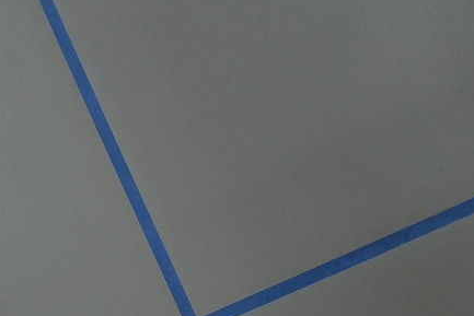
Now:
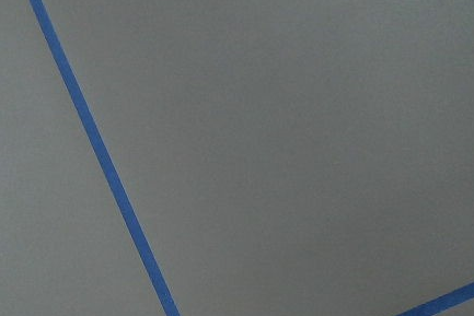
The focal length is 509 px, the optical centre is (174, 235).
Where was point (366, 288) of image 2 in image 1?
[353, 210]
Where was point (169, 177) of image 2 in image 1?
[150, 98]
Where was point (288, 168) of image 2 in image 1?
[275, 87]
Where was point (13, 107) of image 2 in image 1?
out of view
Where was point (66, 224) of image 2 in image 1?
[43, 149]
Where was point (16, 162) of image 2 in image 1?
out of view
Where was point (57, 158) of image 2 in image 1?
[32, 79]
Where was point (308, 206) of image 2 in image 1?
[295, 126]
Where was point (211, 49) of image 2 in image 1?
out of view
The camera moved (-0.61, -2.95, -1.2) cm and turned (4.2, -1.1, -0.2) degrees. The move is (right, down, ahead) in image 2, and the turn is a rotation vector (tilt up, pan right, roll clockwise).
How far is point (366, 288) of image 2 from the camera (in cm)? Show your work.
Match in image 1: (353, 210)
Lens distortion: small
With the camera's turn undone = (353, 210) rotated by (-4.2, 1.1, 0.2) degrees = (364, 248)
Parallax in y = 248 - 288 = -40 px
Pixels from centre = 248 - 235 = 13 px
Depth = (focal length * move down - pixels from centre * move ahead) / parallax = (509 * (-2.95) - 13 * (-1.2)) / (-40) = (-1501.55 - (-15.6)) / (-40) = -1485.95 / (-40) = 37.1 cm
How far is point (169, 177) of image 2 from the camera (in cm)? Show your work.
Match in image 1: (150, 98)
Lens distortion: small
With the camera's turn undone = (150, 98) rotated by (-4.2, 1.1, 0.2) degrees = (161, 137)
Parallax in y = 137 - 177 = -40 px
Pixels from centre = 137 - 235 = -98 px
Depth = (focal length * move down - pixels from centre * move ahead) / parallax = (509 * (-2.95) - (-98) * (-1.2)) / (-40) = (-1501.55 - 117.6) / (-40) = -1619.15 / (-40) = 40.5 cm
